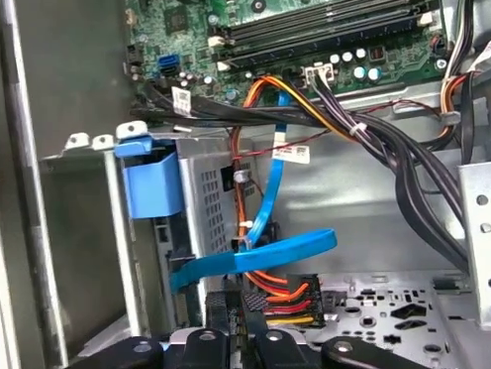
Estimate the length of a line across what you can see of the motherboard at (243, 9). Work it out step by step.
Actual span ~ 24.6 cm
Endpoints: (127, 9), (440, 9)
Apparent span = 440 - 127 = 313 px
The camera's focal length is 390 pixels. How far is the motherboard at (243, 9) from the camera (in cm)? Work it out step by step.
Depth = focal length * actual span / apparent span = 390 * 24.6 / 313 = 30.7 cm
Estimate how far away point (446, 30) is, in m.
0.268
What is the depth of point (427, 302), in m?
0.264
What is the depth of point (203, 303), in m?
0.198
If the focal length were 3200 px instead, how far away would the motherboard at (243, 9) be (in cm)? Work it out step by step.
Depth = focal length * actual span / apparent span = 3200 * 24.6 / 313 = 251.5 cm
